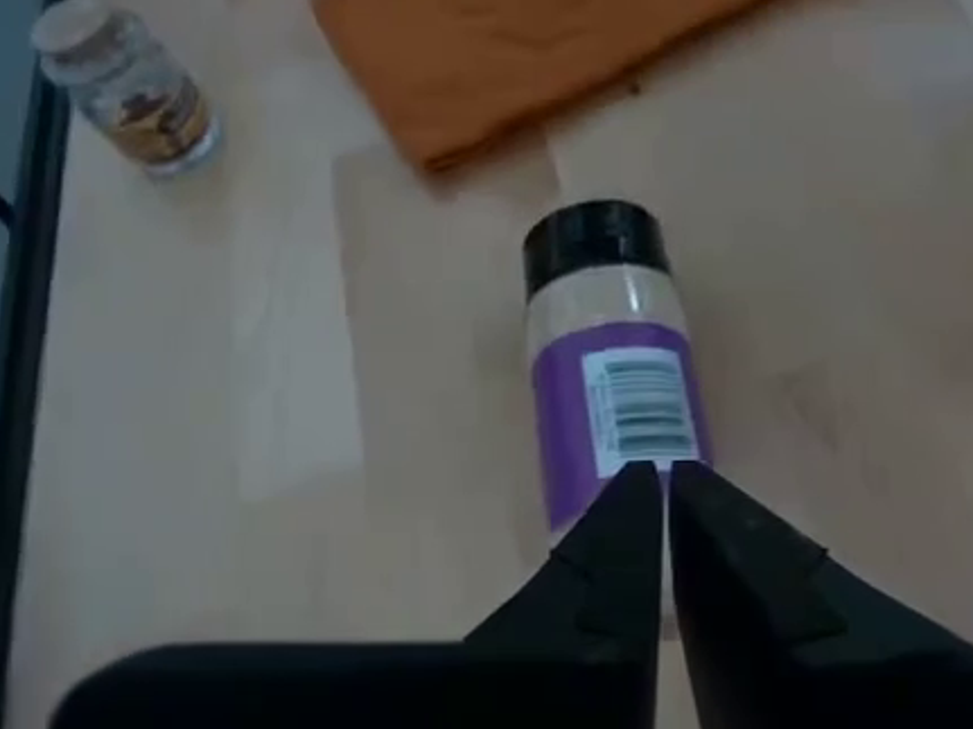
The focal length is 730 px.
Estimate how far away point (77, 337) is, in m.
0.275
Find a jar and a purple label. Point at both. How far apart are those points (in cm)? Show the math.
Jar: at (132, 91), depth ≈ 27.5 cm
Purple label: at (615, 380), depth ≈ 18.8 cm
Offset across the image ≈ 21.0 cm
Depth offset = 27.5 − 18.8 = 8.7 cm
Straight-line distance = √(offset across the image² + depth offset²) = √(21.0² + 8.7²) = 22.7 cm
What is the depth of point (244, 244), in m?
0.284
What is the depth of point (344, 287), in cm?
26.8
